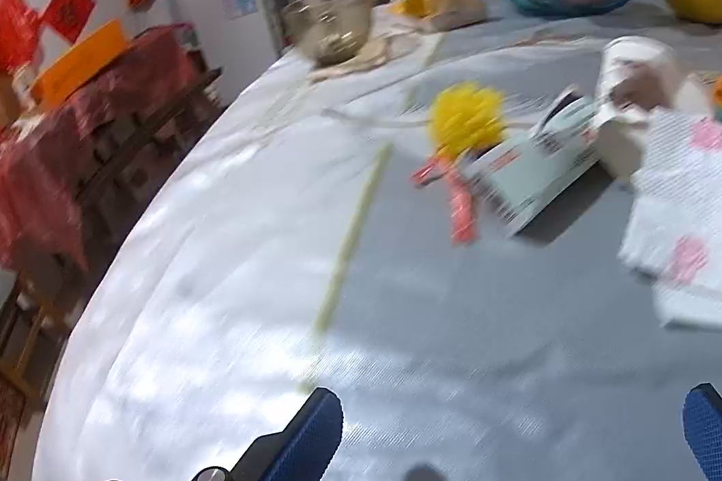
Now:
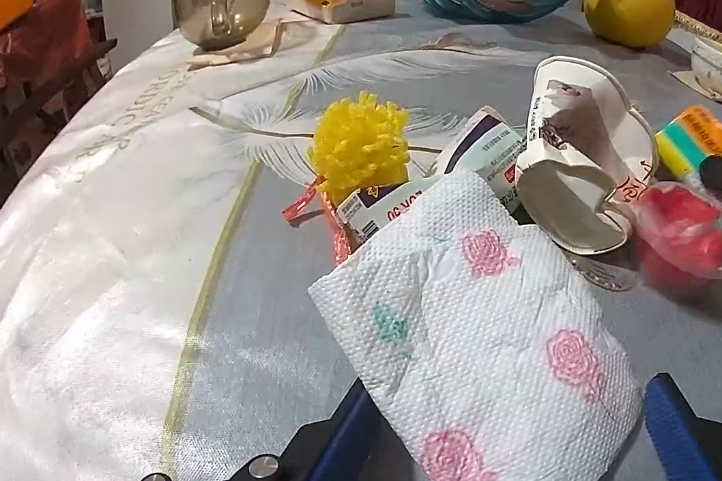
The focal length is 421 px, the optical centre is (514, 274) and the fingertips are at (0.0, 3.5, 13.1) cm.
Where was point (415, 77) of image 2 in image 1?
[512, 69]
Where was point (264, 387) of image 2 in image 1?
[397, 295]
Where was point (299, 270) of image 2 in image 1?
[427, 215]
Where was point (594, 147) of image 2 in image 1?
[659, 107]
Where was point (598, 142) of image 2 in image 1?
[662, 104]
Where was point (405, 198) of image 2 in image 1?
[505, 151]
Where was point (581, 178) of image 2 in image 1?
[643, 132]
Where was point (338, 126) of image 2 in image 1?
[447, 107]
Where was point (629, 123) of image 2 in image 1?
[688, 87]
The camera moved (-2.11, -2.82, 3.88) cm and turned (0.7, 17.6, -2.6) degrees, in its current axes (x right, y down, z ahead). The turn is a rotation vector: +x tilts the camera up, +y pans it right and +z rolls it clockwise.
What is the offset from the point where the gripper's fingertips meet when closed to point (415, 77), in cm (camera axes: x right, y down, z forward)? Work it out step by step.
Match in image 1: (512, 69)
Lens distortion: too large to triangulate
Depth by eye ≈ 27.5 cm
Right of the camera ≈ -7.2 cm
Down from the camera ≈ -14.3 cm
From the fingertips = (right, down, depth) - fingertips = (-7.2, -14.3, 27.5) - (0.0, 3.5, 13.1) = (-7.2, -17.8, 14.4) cm
Between the fingers? no
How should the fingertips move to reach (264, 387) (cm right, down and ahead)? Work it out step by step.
Match in image 1: (397, 295)
Lens distortion: too large to triangulate
Depth by eye ≈ 11.1 cm
Right of the camera ≈ -7.8 cm
Down from the camera ≈ 3.5 cm
From the fingertips = (right, down, depth) - fingertips = (-7.8, 3.5, 11.1) - (0.0, 3.5, 13.1) = (-7.8, 0.0, -2.0) cm
Between the fingers? no
